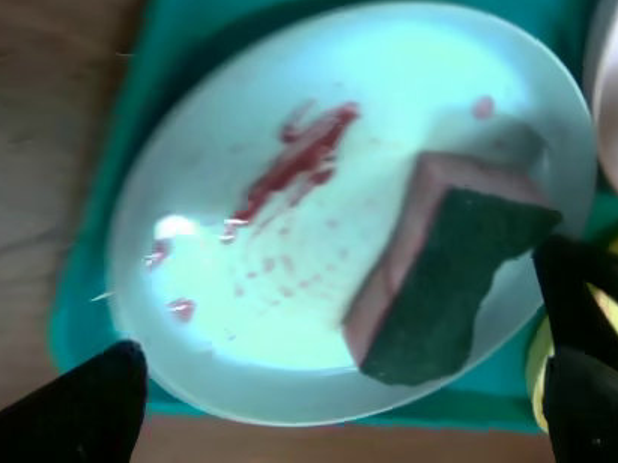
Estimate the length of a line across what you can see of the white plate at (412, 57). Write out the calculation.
Real span ≈ 17.9 cm
Edge pixels: (178, 396), (506, 23)
Span in pixels = √((506 - 178)² + (396 - 23)²) = 497 px
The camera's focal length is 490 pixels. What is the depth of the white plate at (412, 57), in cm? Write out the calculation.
Depth = focal length × real span / span in pixels = 490 × 17.9 / 497 = 17.6 cm
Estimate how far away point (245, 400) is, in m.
0.211
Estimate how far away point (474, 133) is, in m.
0.189
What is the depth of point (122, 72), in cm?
14.7
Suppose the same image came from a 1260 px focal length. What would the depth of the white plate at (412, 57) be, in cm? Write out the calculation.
Depth = focal length × real span / span in pixels = 1260 × 17.9 / 497 = 45.4 cm
